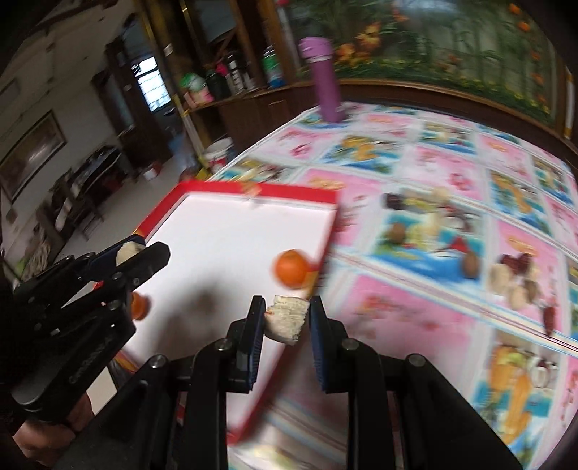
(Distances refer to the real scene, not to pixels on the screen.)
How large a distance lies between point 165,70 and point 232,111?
1.00m

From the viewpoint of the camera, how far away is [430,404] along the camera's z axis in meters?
0.04

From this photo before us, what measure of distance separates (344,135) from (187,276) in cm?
38.7

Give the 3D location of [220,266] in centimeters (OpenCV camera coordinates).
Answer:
(-7.1, 2.4, 23.1)

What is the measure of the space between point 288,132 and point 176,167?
280.7 centimetres

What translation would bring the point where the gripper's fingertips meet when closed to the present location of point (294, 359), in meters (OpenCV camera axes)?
(0.006, 0.054, 0.029)

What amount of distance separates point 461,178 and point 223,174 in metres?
0.40

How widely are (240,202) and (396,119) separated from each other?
0.42 meters

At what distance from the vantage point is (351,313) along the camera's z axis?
0.572 feet

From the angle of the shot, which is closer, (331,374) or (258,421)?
(331,374)

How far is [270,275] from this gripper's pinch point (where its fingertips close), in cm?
8.5

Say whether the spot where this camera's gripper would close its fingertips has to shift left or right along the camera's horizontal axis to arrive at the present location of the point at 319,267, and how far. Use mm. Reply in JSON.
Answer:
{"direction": "right", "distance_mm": 28}

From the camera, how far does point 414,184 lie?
0.858 ft

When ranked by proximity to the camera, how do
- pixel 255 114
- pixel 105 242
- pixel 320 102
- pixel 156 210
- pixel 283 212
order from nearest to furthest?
pixel 283 212 < pixel 156 210 < pixel 320 102 < pixel 255 114 < pixel 105 242

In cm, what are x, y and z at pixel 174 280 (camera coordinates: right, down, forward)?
(-12.9, 4.1, 23.1)

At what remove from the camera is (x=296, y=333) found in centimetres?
10.2

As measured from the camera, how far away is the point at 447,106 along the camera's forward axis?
751 mm

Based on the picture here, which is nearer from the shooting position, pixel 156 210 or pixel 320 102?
pixel 156 210

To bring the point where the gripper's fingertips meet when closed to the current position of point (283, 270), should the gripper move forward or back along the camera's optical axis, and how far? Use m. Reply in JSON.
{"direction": "forward", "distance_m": 0.057}

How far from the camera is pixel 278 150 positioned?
1.346ft

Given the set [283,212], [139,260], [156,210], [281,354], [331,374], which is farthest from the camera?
[156,210]

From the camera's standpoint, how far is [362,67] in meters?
0.92

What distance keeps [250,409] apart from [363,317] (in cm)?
11.3

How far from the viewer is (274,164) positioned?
378 mm

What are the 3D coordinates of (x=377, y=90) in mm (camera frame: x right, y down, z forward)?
(494, -837, 925)

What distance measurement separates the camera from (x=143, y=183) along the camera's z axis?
2712 mm

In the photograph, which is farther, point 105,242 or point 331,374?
point 105,242
